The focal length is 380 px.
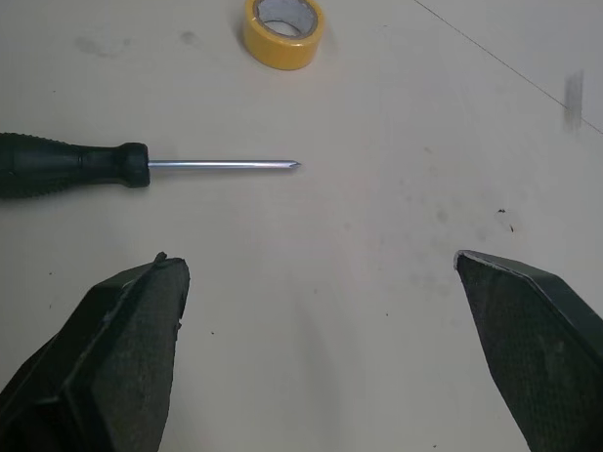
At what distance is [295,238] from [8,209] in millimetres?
120

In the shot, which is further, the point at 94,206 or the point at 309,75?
the point at 309,75

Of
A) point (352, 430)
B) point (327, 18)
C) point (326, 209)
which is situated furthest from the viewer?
point (327, 18)

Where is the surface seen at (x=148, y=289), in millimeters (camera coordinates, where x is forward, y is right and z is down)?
(74, -30, 12)

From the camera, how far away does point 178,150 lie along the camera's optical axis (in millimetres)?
178

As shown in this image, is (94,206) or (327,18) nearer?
(94,206)

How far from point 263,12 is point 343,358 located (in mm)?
191

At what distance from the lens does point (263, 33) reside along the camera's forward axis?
0.205 metres

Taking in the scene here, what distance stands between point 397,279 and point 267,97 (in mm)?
116

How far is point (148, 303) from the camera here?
73 millimetres

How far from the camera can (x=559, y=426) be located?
6.3 cm

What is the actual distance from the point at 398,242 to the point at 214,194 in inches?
3.68

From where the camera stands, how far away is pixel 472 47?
10.31 inches

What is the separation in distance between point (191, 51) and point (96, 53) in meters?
0.046

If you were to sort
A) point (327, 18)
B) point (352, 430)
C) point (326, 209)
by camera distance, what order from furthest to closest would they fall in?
point (327, 18), point (326, 209), point (352, 430)

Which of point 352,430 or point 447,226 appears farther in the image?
point 447,226

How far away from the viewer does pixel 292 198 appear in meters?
0.186

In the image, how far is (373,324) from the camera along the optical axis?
0.565 feet

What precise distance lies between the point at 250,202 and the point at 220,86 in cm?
6.8

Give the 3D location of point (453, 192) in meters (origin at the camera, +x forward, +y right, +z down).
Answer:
(0.214, 0.085, -0.019)

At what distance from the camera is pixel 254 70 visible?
8.16 inches

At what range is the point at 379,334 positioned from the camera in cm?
17.1

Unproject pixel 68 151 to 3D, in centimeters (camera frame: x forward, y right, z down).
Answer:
(15.2, -9.4, -3.0)
